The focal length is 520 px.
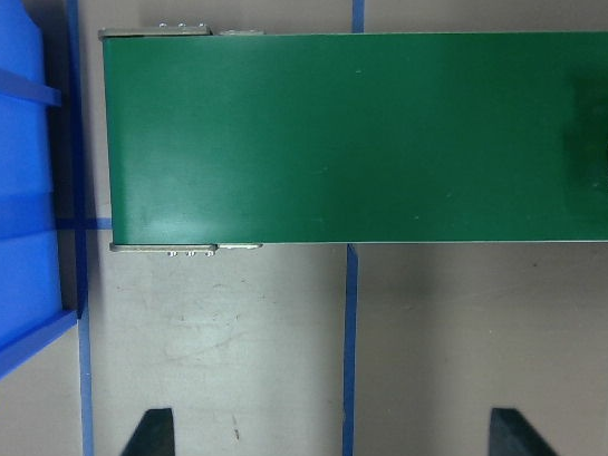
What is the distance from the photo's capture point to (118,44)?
14.52 inches

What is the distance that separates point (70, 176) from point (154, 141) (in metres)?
0.119

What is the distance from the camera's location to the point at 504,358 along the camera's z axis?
18.44 inches

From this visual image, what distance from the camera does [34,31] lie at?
41.4 centimetres

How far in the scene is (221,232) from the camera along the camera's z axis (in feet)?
1.262

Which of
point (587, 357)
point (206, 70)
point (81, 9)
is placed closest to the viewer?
point (206, 70)

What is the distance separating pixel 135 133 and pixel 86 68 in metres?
0.110

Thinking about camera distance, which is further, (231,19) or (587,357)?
(587,357)

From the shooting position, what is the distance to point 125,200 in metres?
0.382

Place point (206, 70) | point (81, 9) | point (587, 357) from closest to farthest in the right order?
1. point (206, 70)
2. point (81, 9)
3. point (587, 357)

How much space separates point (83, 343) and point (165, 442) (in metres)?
0.370

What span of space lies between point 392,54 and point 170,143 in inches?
6.80

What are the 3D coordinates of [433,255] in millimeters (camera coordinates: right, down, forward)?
(114, 25, 458)

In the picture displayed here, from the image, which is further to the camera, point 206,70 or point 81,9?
point 81,9

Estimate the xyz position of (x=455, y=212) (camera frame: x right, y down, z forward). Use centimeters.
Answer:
(11.2, -1.2, 38.5)

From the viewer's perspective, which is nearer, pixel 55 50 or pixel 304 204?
pixel 304 204

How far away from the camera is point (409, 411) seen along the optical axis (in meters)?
0.473

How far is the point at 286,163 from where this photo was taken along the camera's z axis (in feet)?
1.248

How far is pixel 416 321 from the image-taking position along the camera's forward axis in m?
0.464

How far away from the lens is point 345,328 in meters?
0.464

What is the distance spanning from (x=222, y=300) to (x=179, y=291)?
40mm

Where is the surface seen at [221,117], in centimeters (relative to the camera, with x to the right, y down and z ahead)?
(-6.0, -8.0, 37.6)

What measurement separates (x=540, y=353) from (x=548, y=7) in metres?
0.300
